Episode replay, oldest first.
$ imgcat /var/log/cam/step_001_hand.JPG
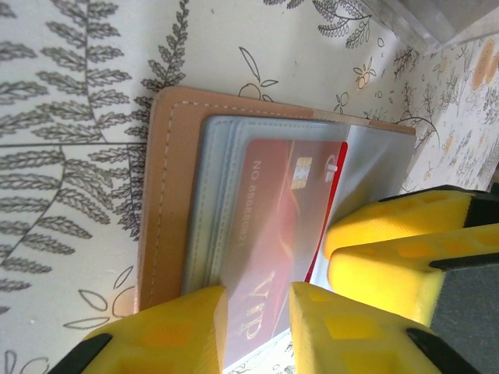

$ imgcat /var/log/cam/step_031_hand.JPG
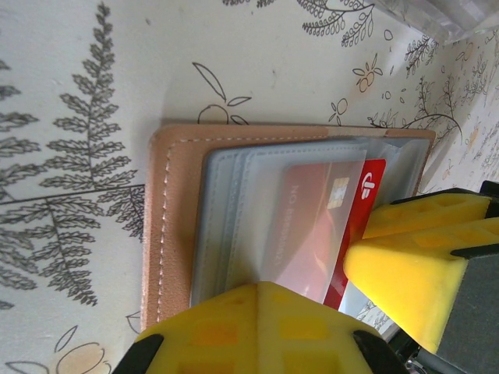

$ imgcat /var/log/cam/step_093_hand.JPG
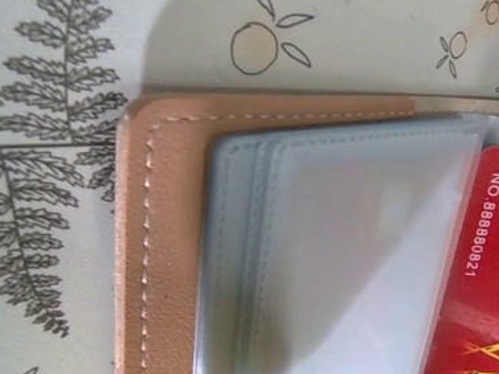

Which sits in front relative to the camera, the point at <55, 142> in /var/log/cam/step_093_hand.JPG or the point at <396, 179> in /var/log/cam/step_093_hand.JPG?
the point at <55, 142> in /var/log/cam/step_093_hand.JPG

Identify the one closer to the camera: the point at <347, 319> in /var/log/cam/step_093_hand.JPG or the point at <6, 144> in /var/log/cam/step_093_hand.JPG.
the point at <6, 144> in /var/log/cam/step_093_hand.JPG

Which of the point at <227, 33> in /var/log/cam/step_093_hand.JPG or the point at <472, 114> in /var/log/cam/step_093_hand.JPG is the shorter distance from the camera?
the point at <227, 33> in /var/log/cam/step_093_hand.JPG

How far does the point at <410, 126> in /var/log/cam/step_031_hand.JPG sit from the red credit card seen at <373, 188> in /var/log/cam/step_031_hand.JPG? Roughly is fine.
~5 cm

